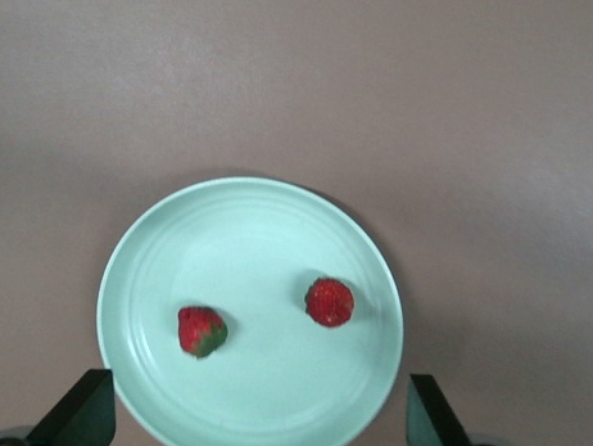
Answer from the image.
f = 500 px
What's the camera depth reading for the plate at (263,414) in centimetres? Digits only.
35.1
How far do you reckon the spot at (433,163) is from the spot at (471,233) in centimetres? Digits only.
5.3
camera to the spot at (71,364) distance pls
I need it in centimetres. Digits only.
36.1
What distance is the spot at (433,163) from the camera at in centimetres? Digits only.
32.1
Camera distance of the spot at (113,271) in centimetres? Digits only.
32.1
What's the distance from my viewpoint to the spot at (471,233) in centimetres? Digits only.
32.7
